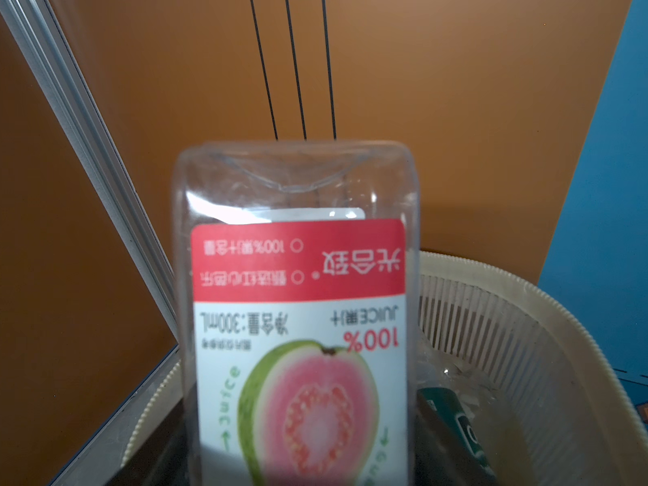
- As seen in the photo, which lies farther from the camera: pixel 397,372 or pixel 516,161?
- Pixel 516,161 is more distant.
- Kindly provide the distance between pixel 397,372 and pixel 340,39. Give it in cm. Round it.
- About 27 centimeters apart.
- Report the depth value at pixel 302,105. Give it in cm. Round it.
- 29 centimeters, roughly.
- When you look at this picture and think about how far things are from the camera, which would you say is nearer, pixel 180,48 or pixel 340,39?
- Pixel 340,39 is nearer.
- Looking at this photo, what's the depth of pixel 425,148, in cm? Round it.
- That's 27 centimeters.
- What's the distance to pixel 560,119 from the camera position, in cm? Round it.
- About 22 centimeters.
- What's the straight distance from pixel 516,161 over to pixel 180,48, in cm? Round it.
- About 37 centimeters.
